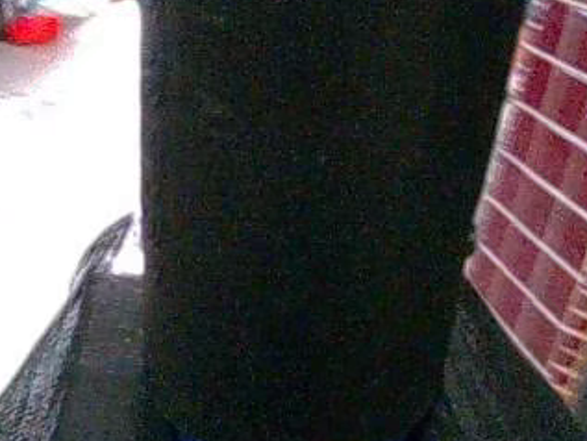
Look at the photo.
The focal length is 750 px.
At what distance from the camera does the spot at pixel x=537, y=386 appear? Answer in a sentence. Answer: It's about 73 mm away.
depth of the spot at pixel x=571, y=273
Tell me briefly. Answer: 628 mm or so.
What distance separates the spot at pixel x=454, y=419 from the camera? Tell me briefly. Answer: 66 mm from the camera.
Depth estimate for the spot at pixel x=563, y=188, please. Tell me briefly. Answer: Estimated at 629 mm.
Report the depth value at the spot at pixel x=110, y=386. Answer in a sentence. Answer: I'd estimate 64 mm.
Estimate depth: the spot at pixel x=54, y=393. Tell me briefly. Answer: Estimated at 64 mm.
Let me know the depth of the spot at pixel x=330, y=364. Answer in a sentence. Answer: I'd estimate 57 mm.
Find the distance between the spot at pixel x=454, y=419 and the spot at pixel x=571, y=273. Tell me briefly. Answer: Straight line: 598 mm.
